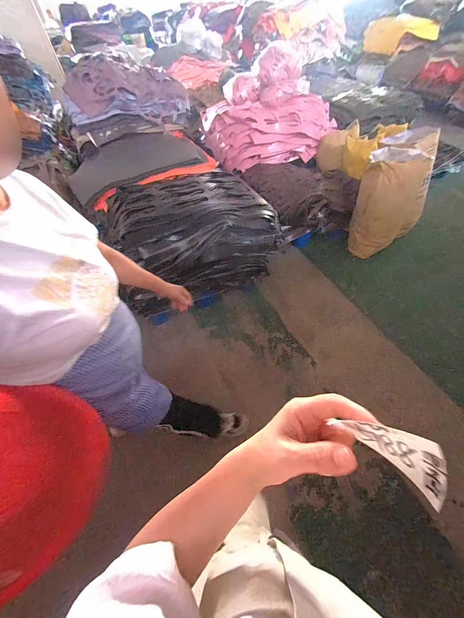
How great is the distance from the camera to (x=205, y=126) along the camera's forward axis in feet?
7.548

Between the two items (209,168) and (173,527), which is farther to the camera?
(209,168)

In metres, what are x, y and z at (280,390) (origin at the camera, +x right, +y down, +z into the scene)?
(0.297, 0.501, 1.534)

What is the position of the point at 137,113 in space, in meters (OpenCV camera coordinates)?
(-0.743, -1.540, 1.958)

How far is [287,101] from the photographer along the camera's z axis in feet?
6.938

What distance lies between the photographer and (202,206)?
4.504 feet

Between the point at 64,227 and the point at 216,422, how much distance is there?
1.004m

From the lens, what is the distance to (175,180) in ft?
5.243

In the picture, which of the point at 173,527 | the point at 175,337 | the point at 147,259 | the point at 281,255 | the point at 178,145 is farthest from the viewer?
the point at 178,145

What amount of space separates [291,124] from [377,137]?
727 mm

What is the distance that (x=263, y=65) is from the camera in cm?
200.0

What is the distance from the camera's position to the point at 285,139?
223.4cm

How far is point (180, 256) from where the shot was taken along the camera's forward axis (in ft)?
4.752

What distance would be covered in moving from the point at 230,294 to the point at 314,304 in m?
0.599

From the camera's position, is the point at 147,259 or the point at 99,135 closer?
the point at 147,259

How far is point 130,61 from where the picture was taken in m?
2.021

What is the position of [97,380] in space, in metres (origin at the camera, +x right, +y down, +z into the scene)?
(-0.318, 0.168, 0.587)

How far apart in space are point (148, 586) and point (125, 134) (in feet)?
8.609

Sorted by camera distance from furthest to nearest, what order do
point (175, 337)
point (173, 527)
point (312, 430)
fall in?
1. point (175, 337)
2. point (173, 527)
3. point (312, 430)

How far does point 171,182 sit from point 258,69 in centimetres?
136.0

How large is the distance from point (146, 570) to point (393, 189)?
2.111m

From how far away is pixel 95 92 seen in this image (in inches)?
72.51
